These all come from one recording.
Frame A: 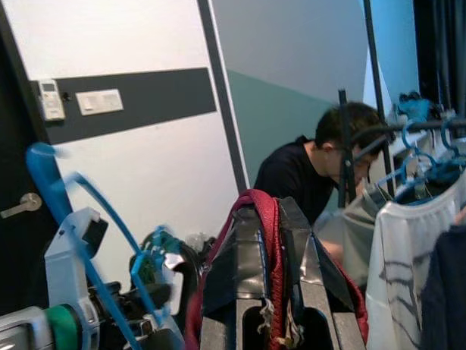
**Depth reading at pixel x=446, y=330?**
47.8 cm

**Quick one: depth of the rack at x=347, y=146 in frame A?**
82.8 cm

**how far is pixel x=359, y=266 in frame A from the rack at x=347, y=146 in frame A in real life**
35.9 cm

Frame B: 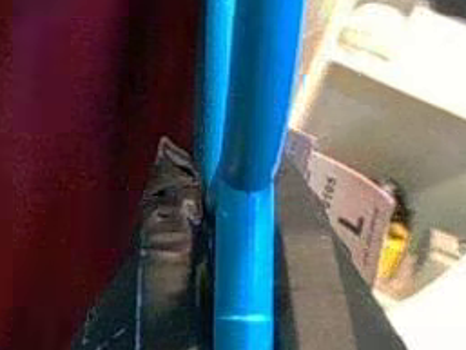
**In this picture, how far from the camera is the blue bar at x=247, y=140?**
6.8 cm

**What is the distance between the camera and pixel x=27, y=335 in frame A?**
24.3 cm

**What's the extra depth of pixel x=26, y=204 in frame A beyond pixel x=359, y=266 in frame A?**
34.6 cm

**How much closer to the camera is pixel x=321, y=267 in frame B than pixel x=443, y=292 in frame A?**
39.3 cm

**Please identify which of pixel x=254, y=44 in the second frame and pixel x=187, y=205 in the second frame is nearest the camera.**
Pixel x=254, y=44 in the second frame

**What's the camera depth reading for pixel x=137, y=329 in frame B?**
7.0 cm

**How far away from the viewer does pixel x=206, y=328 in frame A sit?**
6.3 cm

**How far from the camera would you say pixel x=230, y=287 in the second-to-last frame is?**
6.5 cm

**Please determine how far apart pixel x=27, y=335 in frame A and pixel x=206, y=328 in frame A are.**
25.8 cm

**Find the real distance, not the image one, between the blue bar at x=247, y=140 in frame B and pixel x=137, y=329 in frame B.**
2.1 cm

